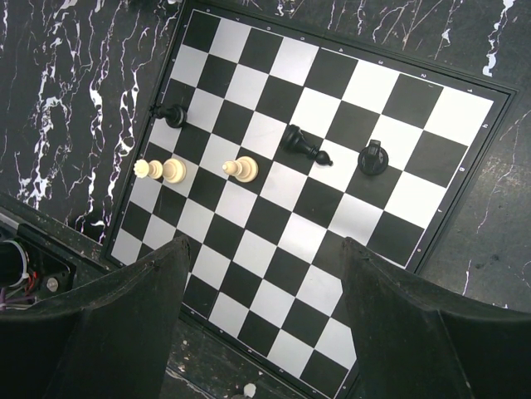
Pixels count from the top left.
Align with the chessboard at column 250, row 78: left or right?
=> left
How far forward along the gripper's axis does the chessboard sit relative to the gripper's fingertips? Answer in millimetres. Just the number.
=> 208
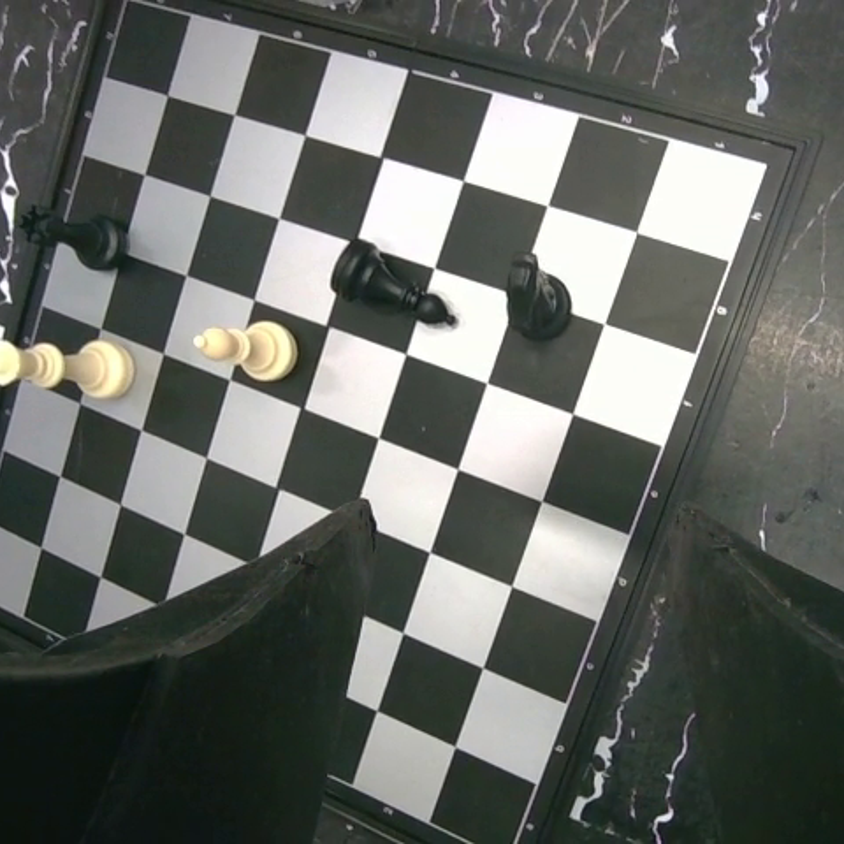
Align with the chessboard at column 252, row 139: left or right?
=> left
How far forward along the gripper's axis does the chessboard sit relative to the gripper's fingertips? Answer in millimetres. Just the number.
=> 198
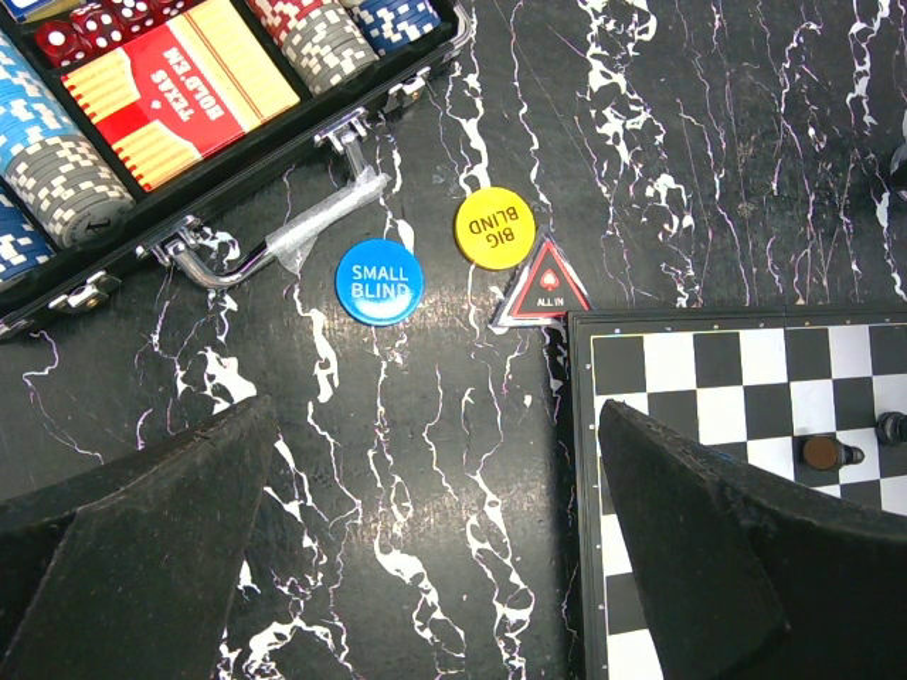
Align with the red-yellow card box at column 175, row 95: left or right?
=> left
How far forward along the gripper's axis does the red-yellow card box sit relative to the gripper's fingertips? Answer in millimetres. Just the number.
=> 188
